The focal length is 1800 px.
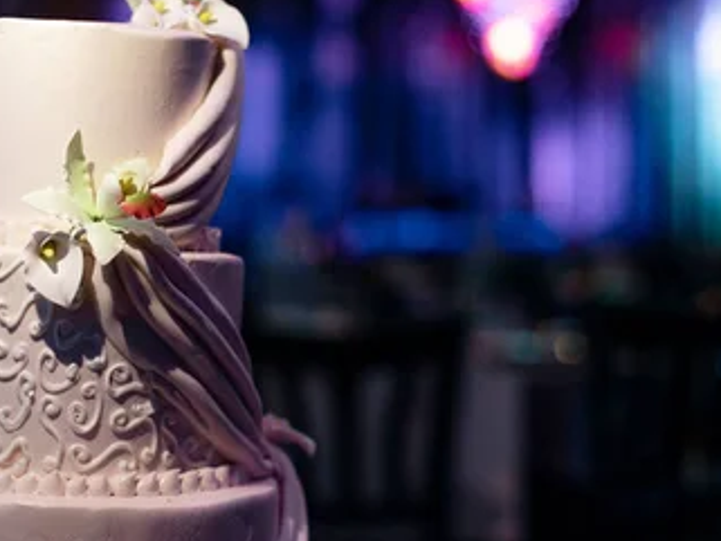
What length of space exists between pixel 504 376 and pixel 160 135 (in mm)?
3010

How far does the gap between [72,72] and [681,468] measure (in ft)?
10.4

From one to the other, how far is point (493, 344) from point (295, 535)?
11.1 feet

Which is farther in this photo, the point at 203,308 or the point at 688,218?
the point at 688,218

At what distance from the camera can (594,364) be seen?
5.03 metres

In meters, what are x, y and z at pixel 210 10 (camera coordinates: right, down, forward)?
(-0.18, -0.32, 2.21)

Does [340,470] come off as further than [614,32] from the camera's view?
No

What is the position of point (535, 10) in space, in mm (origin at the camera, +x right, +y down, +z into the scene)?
(1249, -1858, 12971)

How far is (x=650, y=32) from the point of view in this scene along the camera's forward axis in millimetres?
13555

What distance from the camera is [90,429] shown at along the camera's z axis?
198cm

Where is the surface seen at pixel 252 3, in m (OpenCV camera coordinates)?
(-0.77, -1.90, 12.83)

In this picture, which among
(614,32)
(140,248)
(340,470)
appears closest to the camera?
(140,248)

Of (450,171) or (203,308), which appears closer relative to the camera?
(203,308)

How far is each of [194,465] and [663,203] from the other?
12.0m

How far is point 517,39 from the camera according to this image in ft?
42.6

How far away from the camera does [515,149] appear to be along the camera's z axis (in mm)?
13850

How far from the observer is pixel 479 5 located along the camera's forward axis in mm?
12793

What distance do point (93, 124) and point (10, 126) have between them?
0.33ft

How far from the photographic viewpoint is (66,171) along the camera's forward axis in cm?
196

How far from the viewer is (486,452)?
16.2ft

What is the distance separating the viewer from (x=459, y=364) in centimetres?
451

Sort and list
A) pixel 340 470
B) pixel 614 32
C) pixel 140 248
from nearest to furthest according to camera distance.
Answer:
pixel 140 248 < pixel 340 470 < pixel 614 32

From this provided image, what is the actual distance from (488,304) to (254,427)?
20.6ft
